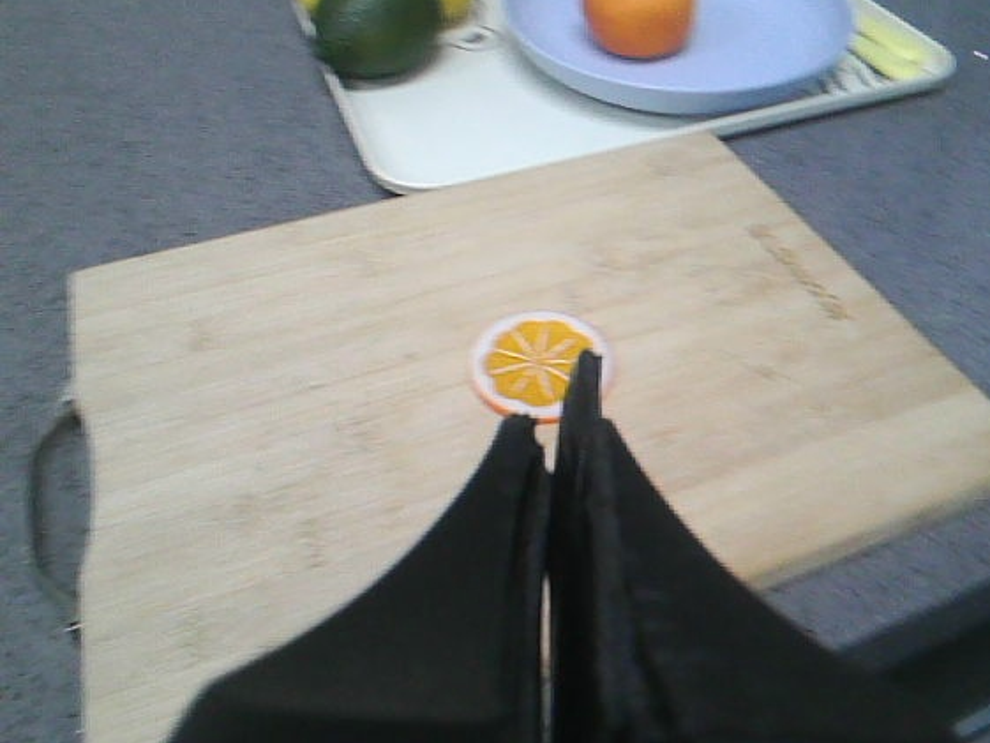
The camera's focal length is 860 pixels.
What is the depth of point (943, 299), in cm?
40.3
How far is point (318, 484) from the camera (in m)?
0.31
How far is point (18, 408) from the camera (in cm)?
34.7
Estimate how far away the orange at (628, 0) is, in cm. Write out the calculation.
True size ≈ 6.9 cm
Endpoints: (583, 0), (694, 0)
Apparent size = 694 - 583 = 111 px
Depth = focal length * true size / apparent size = 860 * 6.9 / 111 = 53.5 cm
